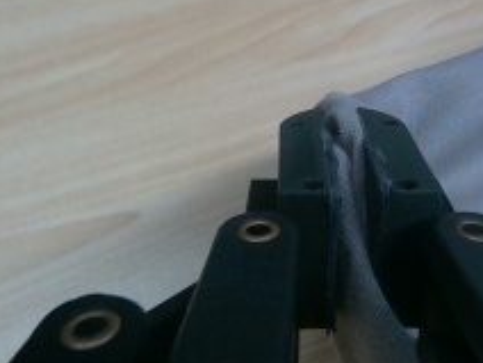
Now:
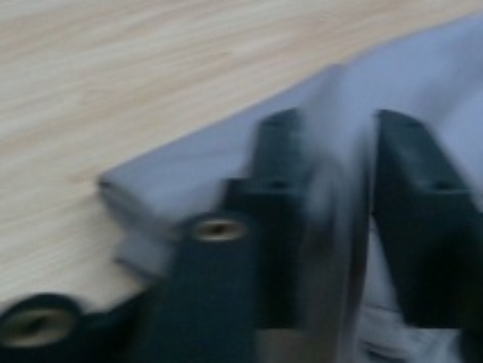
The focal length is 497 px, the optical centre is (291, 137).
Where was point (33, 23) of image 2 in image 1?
[226, 12]
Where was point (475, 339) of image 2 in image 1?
on the gripper
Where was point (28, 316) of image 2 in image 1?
on the gripper
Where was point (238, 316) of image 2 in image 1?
on the gripper
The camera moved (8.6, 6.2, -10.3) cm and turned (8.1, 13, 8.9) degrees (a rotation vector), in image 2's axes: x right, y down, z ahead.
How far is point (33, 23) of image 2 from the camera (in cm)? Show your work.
Match in image 1: (226, 12)
Lens distortion: small
Without the rotation = (226, 12) rotated by (-8.1, -13, -8.9) degrees = (95, 100)
Parallax in y = 100 − 23 = 77 px
Pixels from centre = 100 − 137 = -37 px
Depth = (focal length × move down − pixels from centre × move ahead) / parallax = (497 × 6.2 − (-37) × (-10.3)) / 77 = (3081.4 − 381.1) / 77 = 2700.3 / 77 = 35.1 cm
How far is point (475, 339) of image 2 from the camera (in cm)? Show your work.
Match in image 1: it moves with the camera, so can't triangulate
Estimated depth ≈ 6.7 cm
